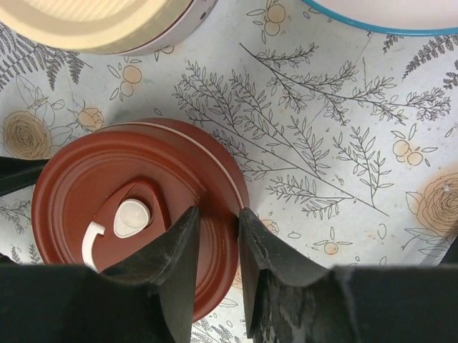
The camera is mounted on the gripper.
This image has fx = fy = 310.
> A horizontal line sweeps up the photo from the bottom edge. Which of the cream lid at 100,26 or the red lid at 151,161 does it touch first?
The red lid
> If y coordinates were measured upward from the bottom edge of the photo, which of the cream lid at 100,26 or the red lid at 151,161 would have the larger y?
The cream lid
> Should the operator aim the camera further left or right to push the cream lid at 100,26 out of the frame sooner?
Right
